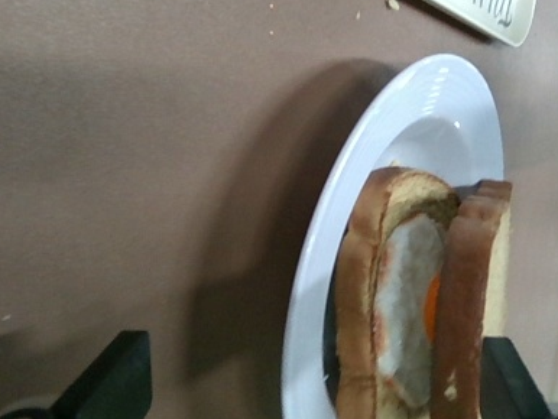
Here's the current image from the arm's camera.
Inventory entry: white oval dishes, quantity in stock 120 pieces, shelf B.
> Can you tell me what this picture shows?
A robot gripper's dark fingers reach over a brown surface toward a white dish holding bread with a white and orange filling, with part of another pale item with lettering at the top corner.
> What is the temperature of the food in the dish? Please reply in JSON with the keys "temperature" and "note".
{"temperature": null, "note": "The photo can't show how warm or cold the food is."}
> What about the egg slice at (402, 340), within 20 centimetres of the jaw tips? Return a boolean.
True
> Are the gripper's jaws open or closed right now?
The gripper is open, with its two dark fingers spread wide apart.
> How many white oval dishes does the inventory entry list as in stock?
The entry lists 120 pieces in stock.
